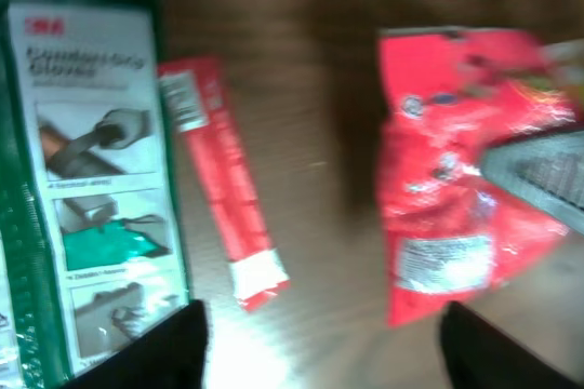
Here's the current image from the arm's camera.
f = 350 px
1. For the barcode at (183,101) to switch to the other side of the gripper, must it move left or right in the camera's view?
right
2. Would pushing the barcode to the right, as seen from the camera, move it toward the green packet at (73,139)?
no
3. Which direction, right or left, would the green packet at (73,139) travel in this view if relocated farther from the gripper on the same side?
left
